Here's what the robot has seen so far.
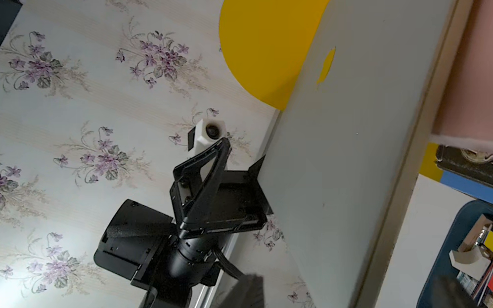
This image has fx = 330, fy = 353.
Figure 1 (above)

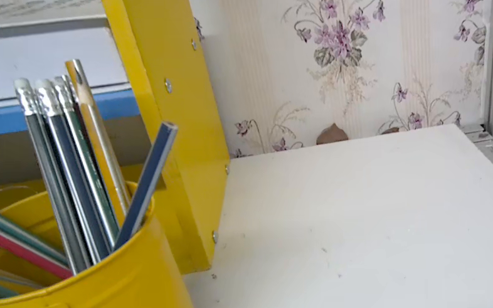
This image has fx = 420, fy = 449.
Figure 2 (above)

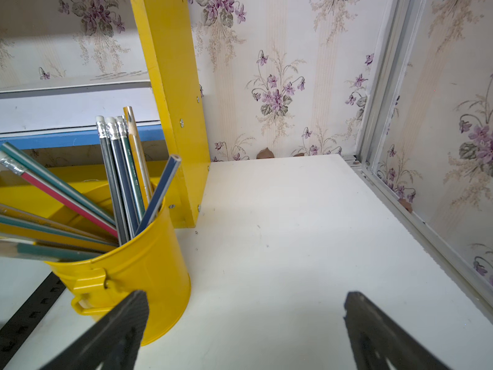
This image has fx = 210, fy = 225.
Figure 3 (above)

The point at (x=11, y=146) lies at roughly 151 millimeters from the camera.
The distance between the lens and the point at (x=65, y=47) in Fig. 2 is 336 millimeters.
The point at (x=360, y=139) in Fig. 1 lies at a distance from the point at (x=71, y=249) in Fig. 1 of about 833 millimeters.
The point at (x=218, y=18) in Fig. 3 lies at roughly 394 millimeters from the camera.
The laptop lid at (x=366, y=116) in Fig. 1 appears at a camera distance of 136 millimeters.
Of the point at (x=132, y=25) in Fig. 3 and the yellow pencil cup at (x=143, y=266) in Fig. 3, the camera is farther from the point at (x=132, y=25) in Fig. 3.
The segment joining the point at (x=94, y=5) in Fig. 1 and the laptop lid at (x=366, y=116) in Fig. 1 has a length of 796 millimeters.
